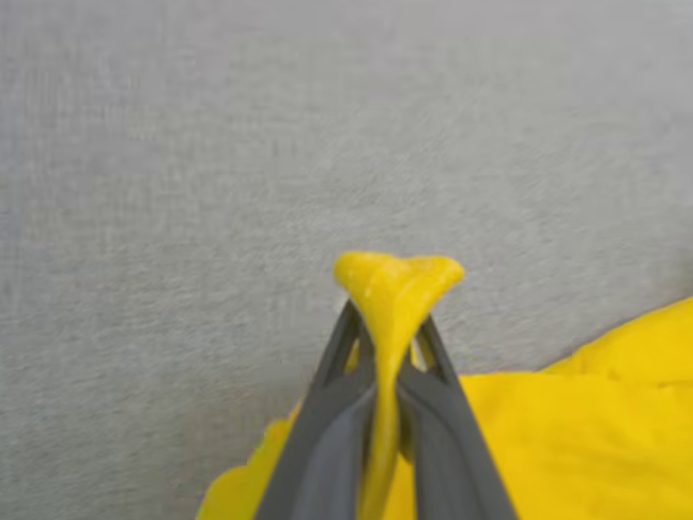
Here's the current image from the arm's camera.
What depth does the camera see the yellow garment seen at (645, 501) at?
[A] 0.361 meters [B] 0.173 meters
[B] 0.173 meters
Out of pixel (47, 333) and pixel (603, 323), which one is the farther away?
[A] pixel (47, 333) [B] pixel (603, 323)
[B] pixel (603, 323)
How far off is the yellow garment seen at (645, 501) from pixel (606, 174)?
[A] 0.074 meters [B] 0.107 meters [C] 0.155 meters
[C] 0.155 meters
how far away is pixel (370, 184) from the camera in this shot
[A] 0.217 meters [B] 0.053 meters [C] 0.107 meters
[A] 0.217 meters
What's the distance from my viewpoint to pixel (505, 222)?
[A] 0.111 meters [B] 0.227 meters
[B] 0.227 meters
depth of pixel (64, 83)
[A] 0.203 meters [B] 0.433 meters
[A] 0.203 meters
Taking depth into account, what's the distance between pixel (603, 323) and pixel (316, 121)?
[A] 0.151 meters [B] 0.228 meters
[A] 0.151 meters
